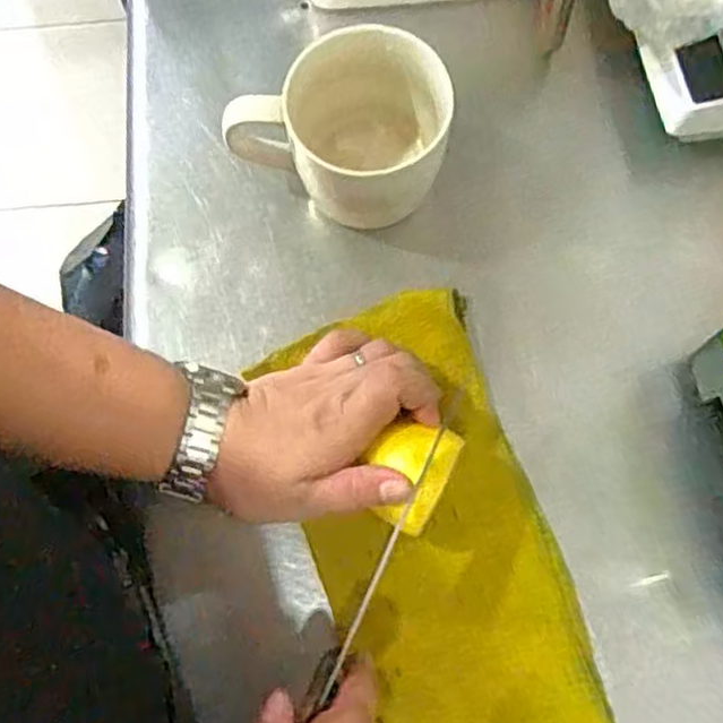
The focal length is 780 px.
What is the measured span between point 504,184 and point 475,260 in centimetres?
5.7

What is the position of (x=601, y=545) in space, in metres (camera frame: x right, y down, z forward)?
(0.132, 0.099, 0.456)

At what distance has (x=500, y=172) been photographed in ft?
1.678

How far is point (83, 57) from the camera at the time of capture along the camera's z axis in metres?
1.778

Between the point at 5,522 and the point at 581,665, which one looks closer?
the point at 5,522

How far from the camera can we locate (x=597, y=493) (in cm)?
46.2

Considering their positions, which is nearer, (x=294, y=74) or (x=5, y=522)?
(x=5, y=522)

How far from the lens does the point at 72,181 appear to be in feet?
6.458

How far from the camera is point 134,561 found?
38.1 cm

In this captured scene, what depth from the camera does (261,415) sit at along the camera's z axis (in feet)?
1.347

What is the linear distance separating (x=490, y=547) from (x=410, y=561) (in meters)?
0.045

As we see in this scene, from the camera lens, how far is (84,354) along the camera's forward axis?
0.374m

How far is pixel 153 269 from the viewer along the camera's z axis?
0.483 metres

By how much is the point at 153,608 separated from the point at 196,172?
270 mm

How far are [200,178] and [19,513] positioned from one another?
24.0 centimetres

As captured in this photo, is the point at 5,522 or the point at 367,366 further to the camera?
the point at 367,366

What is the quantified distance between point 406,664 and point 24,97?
1839 mm

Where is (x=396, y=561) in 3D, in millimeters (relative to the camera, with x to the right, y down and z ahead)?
(17, 105, 439)

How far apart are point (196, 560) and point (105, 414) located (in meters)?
0.112

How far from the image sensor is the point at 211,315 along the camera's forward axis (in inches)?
19.01

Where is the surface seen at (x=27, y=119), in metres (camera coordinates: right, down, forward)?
(-0.845, -0.617, 1.871)
